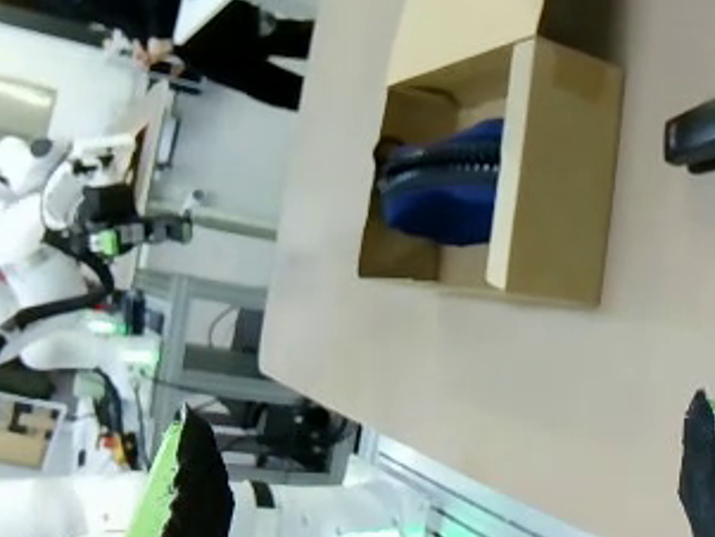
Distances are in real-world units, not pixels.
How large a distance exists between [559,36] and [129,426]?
2.19 meters

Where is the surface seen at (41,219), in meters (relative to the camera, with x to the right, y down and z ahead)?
(-0.409, -0.056, 1.068)

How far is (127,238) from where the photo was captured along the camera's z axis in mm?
1074

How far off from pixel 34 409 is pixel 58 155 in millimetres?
2254

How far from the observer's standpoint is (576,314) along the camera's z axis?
2.093ft

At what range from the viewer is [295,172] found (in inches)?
49.03

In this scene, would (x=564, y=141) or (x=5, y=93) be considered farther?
(x=5, y=93)

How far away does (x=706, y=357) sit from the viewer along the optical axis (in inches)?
20.23

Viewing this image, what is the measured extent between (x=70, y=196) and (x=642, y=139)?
749 mm

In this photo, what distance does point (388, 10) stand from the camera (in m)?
1.04

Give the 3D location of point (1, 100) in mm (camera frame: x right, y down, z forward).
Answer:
(-2622, -1160, 5884)

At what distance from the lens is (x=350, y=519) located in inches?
41.91

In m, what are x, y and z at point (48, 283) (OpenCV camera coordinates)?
(-0.412, 0.027, 1.108)

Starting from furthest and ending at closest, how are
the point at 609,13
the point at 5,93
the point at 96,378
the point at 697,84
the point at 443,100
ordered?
the point at 5,93 > the point at 96,378 > the point at 443,100 > the point at 609,13 > the point at 697,84

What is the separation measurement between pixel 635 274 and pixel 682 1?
0.20 meters

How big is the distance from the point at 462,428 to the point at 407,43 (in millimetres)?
351

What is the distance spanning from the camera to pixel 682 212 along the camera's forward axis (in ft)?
1.80

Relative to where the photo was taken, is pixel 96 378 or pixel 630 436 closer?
pixel 630 436

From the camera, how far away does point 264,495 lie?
103.5cm

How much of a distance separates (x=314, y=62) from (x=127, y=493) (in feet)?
2.17

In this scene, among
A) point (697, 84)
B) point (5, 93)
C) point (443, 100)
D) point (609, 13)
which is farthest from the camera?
point (5, 93)

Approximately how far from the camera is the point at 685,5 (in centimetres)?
56.5

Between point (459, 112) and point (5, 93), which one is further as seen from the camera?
point (5, 93)
